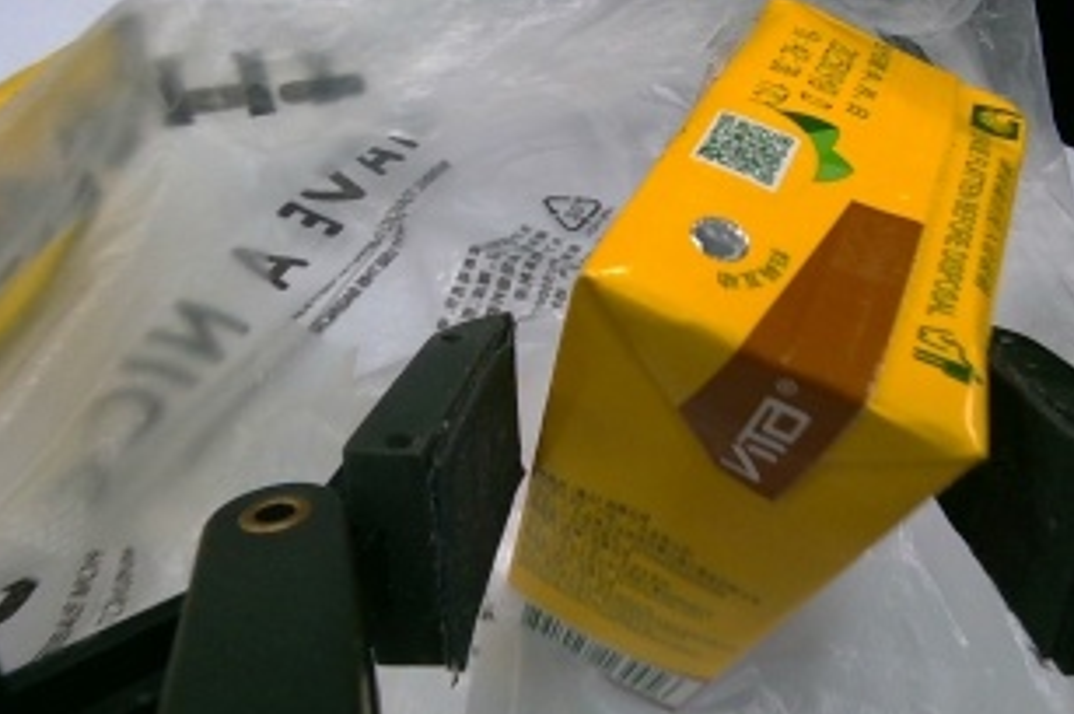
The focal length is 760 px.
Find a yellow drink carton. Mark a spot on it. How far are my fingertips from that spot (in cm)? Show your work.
Where the fingertips would meet: at (715, 403), depth ≈ 11.2 cm
Yellow drink carton: at (771, 344), depth ≈ 6.9 cm
Forward = object depth - fingertip depth = 6.9 - 11.2 = -4.3 cm
Right of the fingertips ≈ 0.1 cm
Down from the fingertips ≈ -0.8 cm
Straight-line distance = sqrt(forward^2 + right^2 + down^2) = sqrt((-4.3)^2 + 0.1^2 + (-0.8)^2) = 4.4 cm
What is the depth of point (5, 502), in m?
0.134
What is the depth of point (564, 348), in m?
0.079
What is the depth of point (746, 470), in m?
0.081
